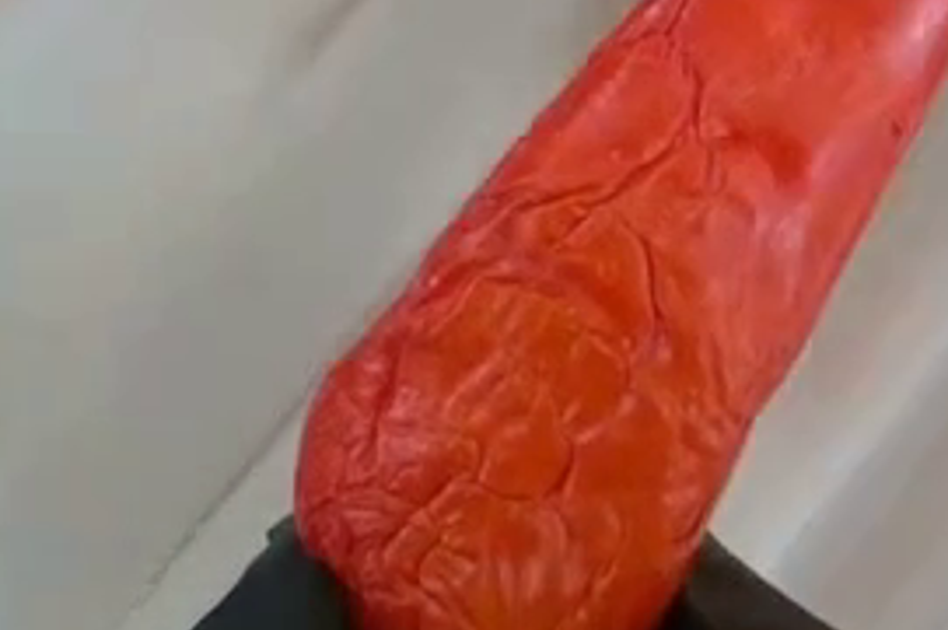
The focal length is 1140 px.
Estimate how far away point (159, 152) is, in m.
0.211
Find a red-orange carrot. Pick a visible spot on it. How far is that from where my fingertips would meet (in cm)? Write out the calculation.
Where the fingertips would meet: pixel (489, 575), depth ≈ 10.9 cm
Red-orange carrot: pixel (715, 204), depth ≈ 8.8 cm
Ahead = object depth - fingertip depth = 8.8 - 10.9 = -2.1 cm
Right of the fingertips ≈ 1.5 cm
Down from the fingertips ≈ -3.2 cm
Total distance = √(ahead² + right² + down²) = √((-2.1)² + 1.5² + (-3.2)²) = 4.1 cm
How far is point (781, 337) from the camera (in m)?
0.089
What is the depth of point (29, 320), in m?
0.207
